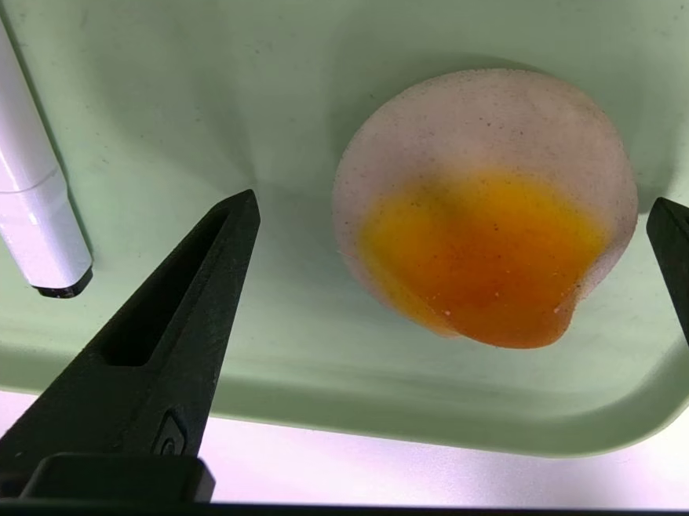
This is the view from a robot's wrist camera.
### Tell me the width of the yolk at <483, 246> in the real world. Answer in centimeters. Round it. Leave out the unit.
4

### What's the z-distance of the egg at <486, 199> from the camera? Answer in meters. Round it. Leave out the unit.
0.09

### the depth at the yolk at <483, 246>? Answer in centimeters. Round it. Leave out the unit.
9

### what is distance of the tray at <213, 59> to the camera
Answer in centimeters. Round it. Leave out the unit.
11

